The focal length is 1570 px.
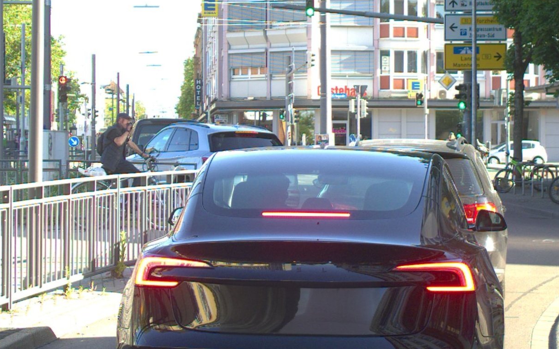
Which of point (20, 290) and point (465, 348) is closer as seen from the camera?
point (465, 348)

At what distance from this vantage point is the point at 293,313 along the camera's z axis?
6.87 meters

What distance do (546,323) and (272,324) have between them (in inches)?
248

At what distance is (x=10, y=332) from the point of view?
1082cm

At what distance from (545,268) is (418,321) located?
36.3 feet

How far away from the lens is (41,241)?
1224 cm

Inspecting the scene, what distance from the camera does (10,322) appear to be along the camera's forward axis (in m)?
11.4

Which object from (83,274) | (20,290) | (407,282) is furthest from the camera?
(83,274)

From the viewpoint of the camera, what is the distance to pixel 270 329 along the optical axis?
6.88 m

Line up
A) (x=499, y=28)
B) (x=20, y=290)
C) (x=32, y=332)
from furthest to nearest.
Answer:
(x=499, y=28)
(x=20, y=290)
(x=32, y=332)

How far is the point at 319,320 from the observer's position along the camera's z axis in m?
6.85

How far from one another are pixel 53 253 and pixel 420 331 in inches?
237

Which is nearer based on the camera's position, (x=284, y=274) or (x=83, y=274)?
(x=284, y=274)

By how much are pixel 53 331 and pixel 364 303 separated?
4578mm

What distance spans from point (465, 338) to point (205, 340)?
3.75ft

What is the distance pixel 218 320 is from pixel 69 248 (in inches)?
242

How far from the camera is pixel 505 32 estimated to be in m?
49.0

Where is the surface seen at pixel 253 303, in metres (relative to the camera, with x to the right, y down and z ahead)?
(-0.12, 0.56, 6.89)

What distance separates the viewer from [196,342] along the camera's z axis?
22.9ft

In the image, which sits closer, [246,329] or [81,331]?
[246,329]

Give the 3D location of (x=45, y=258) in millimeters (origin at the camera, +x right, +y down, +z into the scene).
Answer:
(-1830, 659, 12296)

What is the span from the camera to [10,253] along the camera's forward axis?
11.5 m

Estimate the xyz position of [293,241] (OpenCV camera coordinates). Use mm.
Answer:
(63, 293, 6941)
